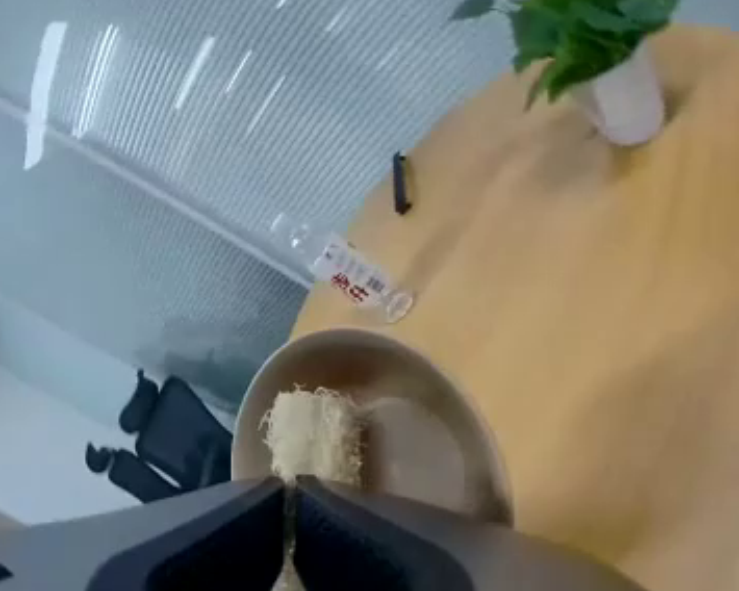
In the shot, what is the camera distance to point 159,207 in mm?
887

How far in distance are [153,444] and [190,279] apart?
0.796 m

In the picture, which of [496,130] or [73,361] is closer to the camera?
[496,130]

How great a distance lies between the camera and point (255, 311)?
1.191 meters

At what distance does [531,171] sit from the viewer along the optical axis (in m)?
0.406

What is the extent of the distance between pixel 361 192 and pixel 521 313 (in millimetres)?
695

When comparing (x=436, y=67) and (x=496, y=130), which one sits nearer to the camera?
(x=496, y=130)

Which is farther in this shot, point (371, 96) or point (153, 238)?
point (153, 238)

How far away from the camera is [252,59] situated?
2.191 ft

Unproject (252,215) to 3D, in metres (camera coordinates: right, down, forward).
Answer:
(-0.359, -0.260, 0.935)

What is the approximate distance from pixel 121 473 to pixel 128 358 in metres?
0.729

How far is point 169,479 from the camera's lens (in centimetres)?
130.7

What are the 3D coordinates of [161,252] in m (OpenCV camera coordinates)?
(-0.755, -0.173, 0.994)

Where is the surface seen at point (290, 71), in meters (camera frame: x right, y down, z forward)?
(-0.174, -0.572, 0.699)

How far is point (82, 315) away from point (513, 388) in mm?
1736

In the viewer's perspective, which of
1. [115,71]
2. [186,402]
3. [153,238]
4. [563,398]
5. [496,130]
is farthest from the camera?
[186,402]

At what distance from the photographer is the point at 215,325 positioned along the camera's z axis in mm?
1230

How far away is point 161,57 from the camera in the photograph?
617mm

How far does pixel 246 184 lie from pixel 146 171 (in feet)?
1.099

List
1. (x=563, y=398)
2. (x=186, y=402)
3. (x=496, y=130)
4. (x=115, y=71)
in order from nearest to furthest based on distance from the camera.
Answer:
(x=563, y=398), (x=496, y=130), (x=115, y=71), (x=186, y=402)

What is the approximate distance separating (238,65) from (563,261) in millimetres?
839

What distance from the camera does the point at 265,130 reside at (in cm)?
78.4

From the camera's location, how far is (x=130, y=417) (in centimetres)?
108.1
